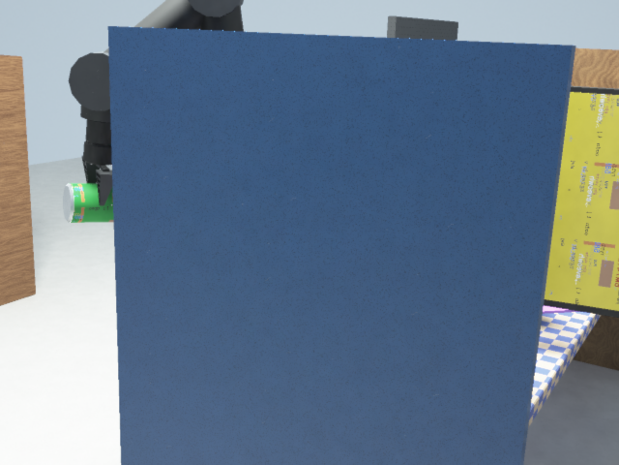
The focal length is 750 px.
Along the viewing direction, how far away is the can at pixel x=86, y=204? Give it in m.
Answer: Approx. 1.40 meters.
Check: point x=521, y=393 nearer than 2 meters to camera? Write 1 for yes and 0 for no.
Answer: 1
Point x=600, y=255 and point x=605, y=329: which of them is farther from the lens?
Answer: Point x=605, y=329.
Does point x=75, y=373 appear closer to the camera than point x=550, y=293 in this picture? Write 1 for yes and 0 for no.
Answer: 0
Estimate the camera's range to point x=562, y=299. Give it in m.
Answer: Approx. 1.23 meters.
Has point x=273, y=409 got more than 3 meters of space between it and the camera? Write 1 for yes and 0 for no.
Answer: 0
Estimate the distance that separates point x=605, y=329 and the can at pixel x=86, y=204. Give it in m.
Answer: Approx. 2.02 meters.
